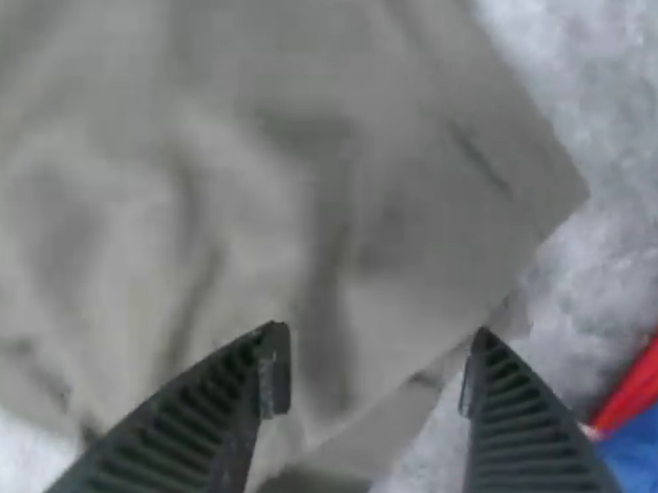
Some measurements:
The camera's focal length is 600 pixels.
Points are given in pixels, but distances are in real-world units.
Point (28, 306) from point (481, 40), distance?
It comes to 145 millimetres.

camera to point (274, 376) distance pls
Estimated at 121 millimetres.

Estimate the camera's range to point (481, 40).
Around 147 millimetres.

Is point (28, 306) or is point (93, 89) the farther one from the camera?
Point (28, 306) sits farther back.

